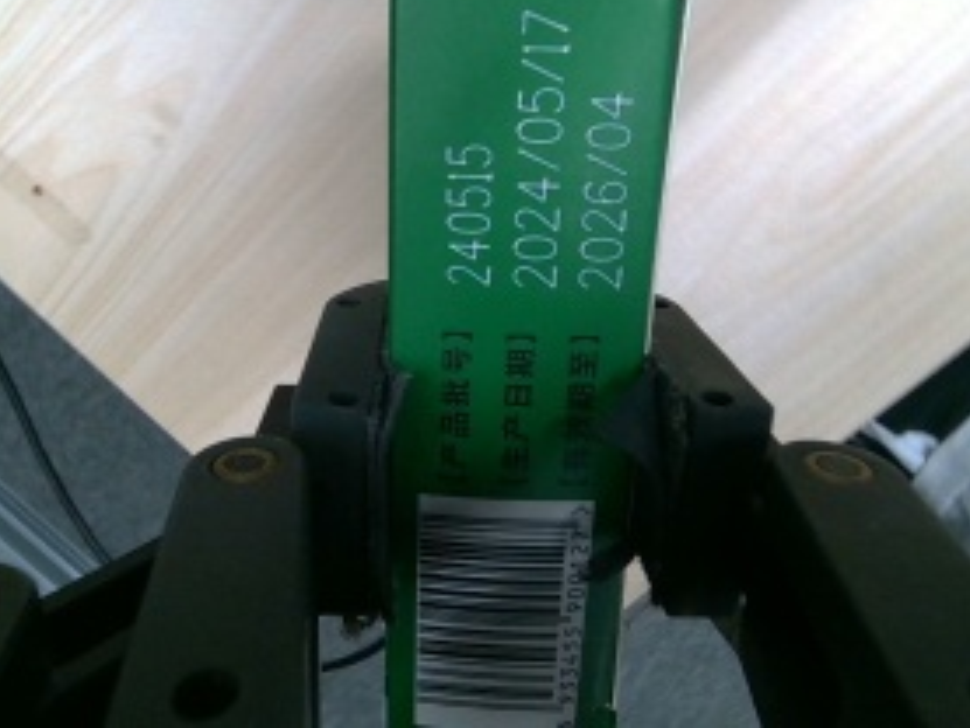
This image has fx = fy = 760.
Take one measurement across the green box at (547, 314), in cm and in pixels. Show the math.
Physical size ≈ 2.8 cm
Edges: (389, 313), (648, 316)
Size in pixels = √((648 - 389)² + (316 - 313)²) = 259 px
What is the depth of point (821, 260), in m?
0.242
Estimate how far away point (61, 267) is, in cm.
26.2
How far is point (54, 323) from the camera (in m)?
0.268
